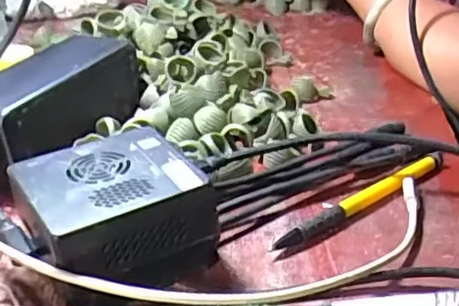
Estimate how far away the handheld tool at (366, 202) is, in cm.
35.8
